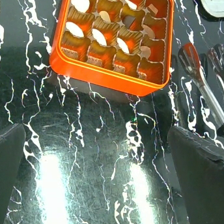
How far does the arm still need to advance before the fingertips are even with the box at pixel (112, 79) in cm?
19.2cm
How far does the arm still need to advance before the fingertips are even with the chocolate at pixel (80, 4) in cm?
30.0cm
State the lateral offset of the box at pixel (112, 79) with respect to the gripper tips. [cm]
1.9cm to the right
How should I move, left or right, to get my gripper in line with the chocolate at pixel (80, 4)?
left
